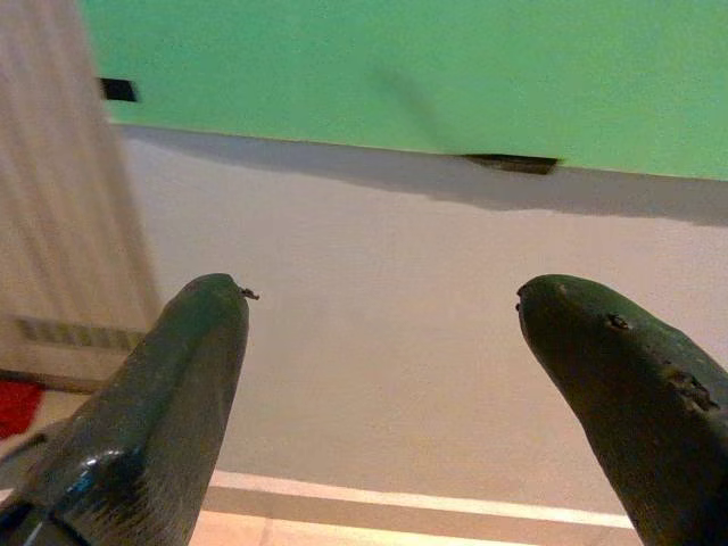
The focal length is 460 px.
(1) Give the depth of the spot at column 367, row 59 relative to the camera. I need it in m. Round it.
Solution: Approx. 0.33m
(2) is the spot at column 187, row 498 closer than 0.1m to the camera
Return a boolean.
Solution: True
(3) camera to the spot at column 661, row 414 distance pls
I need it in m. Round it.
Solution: Approx. 0.06m
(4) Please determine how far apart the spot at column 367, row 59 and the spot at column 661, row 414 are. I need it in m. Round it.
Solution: Approx. 0.32m
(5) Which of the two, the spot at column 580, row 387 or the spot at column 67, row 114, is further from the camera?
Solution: The spot at column 67, row 114
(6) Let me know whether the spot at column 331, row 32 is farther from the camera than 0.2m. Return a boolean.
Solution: True
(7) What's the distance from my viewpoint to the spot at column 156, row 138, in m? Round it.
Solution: Approx. 0.40m
